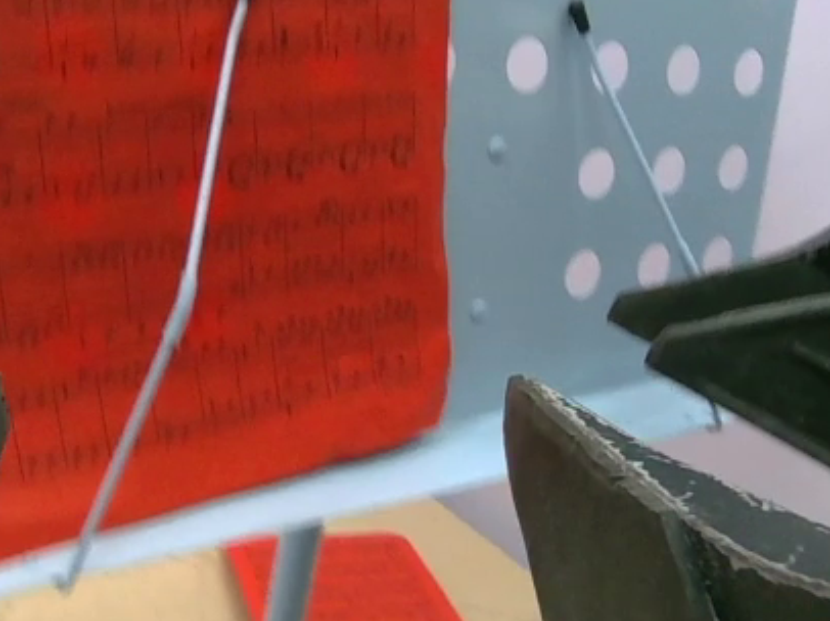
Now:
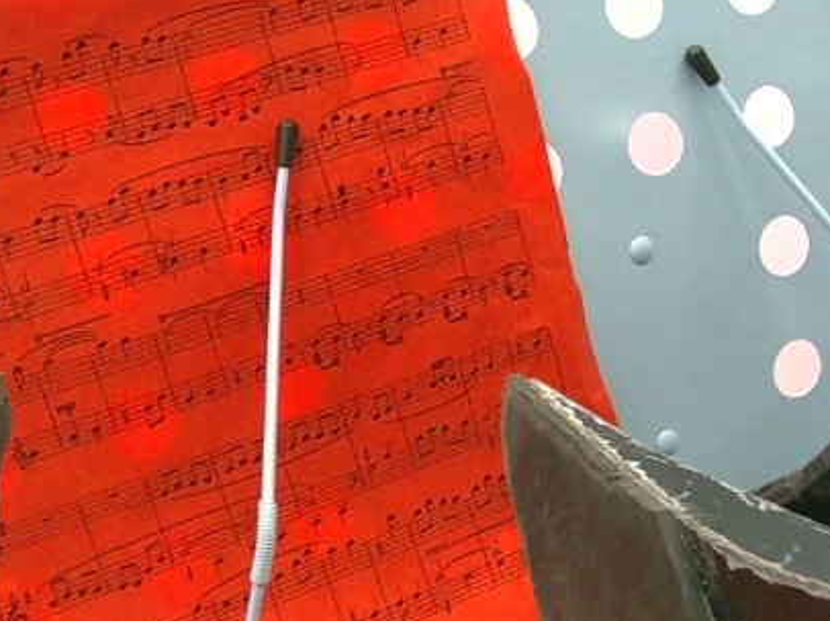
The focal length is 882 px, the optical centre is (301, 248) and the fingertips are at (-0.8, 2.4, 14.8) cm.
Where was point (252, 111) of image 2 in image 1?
out of view
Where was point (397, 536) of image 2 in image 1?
[261, 343]
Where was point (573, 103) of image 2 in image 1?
[476, 13]
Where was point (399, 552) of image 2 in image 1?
[259, 357]
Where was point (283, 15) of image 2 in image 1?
out of view
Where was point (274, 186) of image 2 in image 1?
[232, 15]
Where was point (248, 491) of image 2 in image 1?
[149, 282]
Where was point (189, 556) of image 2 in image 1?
[84, 326]
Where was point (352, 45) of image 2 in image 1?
out of view
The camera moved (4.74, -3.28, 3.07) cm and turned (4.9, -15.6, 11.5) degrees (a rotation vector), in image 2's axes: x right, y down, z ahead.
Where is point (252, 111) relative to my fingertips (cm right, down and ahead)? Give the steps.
Match in image 1: out of view, so can't triangulate
Depth ≈ 23.7 cm
Right of the camera = (x - centre x) · depth / focal length = (252 - 301) · 23.7 / 882 = -1.3 cm
Down from the camera = (y - centre y) · depth / focal length = (111 - 248) · 23.7 / 882 = -3.7 cm
From the fingertips = (right, down, depth) - fingertips = (-1.3, -3.7, 23.7) - (-0.8, 2.4, 14.8) = (-0.5, -6.1, 8.9) cm
Is that point where the fingertips would close? no
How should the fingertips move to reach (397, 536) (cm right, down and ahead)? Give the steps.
Match in image 1: (261, 343)
Lens distortion: small
Without the rotation = (261, 343) rotated by (-4.9, 15.6, -11.5) degrees = (533, 406)
Parallax in x = 533 - 397 = 136 px
Pixels from centre = 533 - 301 = 232 px
Depth = (focal length · move right - pixels from centre · move ahead) / parallax = (882 · 4.74 - 232 · 3.07) / 136 = (4180.68 - 712.24) / 136 = 3468.44 / 136 = 25.5 cm
Right of the camera = (x - centre x) · depth / focal length = (397 - 301) · 25.5 / 882 = 2.8 cm
Down from the camera = (y - centre y) · depth / focal length = (536 - 248) · 25.5 / 882 = 8.3 cm
From the fingertips = (right, down, depth) - fingertips = (2.8, 8.3, 25.5) - (-0.8, 2.4, 14.8) = (3.6, 5.9, 10.7) cm
Is that point where the fingertips would close? no
